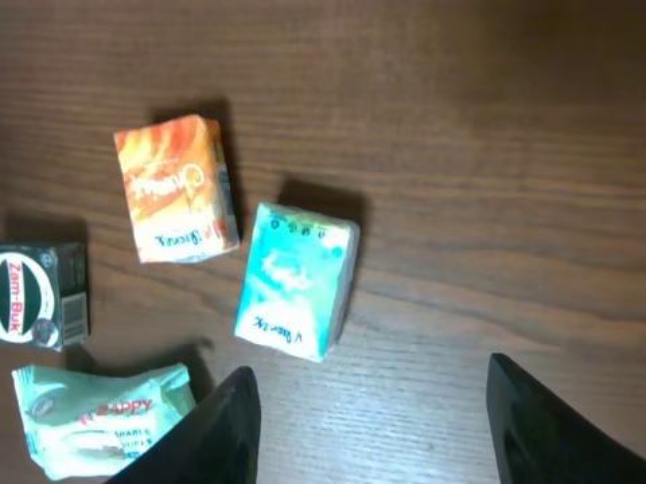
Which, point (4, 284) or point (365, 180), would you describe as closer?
point (365, 180)

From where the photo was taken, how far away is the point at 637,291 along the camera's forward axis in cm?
20.6

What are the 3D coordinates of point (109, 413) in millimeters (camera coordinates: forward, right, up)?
(256, -119, -97)

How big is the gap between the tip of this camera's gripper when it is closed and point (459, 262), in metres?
0.151

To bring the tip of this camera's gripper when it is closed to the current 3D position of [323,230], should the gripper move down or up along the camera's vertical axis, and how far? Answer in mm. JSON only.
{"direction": "up", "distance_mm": 40}

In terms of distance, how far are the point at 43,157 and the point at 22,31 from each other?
7.9cm

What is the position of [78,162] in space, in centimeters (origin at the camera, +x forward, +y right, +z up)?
(28.9, -15.3, 5.1)

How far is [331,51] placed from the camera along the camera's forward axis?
0.237 m

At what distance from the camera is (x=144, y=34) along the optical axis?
267 millimetres

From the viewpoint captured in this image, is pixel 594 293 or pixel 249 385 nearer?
pixel 249 385

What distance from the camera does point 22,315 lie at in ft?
0.921

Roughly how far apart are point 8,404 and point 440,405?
0.982 ft

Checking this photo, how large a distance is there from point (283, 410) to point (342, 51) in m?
0.210

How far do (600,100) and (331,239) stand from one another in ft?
0.491

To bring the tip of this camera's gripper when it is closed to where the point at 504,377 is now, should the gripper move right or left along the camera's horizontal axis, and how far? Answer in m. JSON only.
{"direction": "right", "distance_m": 0.026}

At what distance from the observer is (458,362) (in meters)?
0.234

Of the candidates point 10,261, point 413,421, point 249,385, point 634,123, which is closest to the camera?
point 249,385

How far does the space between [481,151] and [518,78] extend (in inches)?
1.58

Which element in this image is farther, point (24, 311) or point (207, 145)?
point (24, 311)

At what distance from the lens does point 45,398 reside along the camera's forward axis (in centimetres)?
27.6

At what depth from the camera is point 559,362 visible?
0.219 metres

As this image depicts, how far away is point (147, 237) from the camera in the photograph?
247 mm

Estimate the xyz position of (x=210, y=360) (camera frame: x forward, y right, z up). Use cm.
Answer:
(27.7, -6.9, -7.4)

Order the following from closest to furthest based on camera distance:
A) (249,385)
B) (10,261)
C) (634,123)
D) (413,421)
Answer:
1. (249,385)
2. (634,123)
3. (413,421)
4. (10,261)

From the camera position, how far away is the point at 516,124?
214mm

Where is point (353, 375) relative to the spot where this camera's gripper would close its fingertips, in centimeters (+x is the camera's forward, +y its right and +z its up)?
(15.8, 1.0, -4.3)
